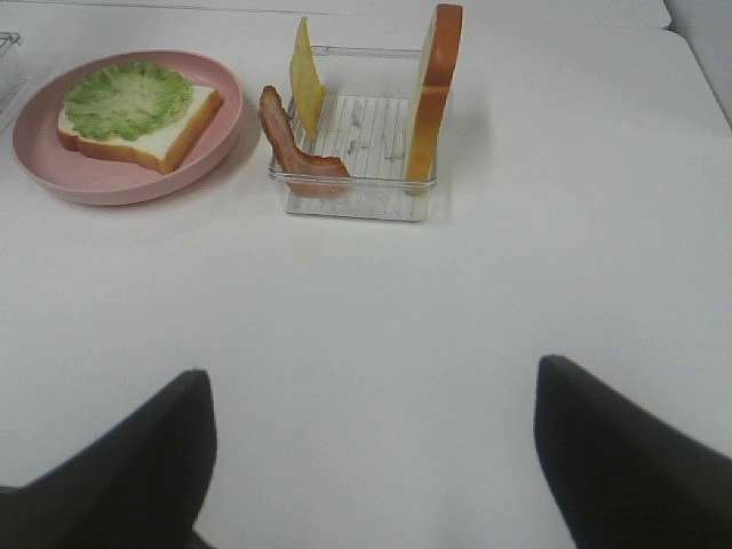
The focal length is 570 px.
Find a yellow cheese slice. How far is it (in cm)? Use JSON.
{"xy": [309, 90], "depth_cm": 53.7}
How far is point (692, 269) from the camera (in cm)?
44.1
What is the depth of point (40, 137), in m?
0.528
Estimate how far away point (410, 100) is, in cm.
54.5
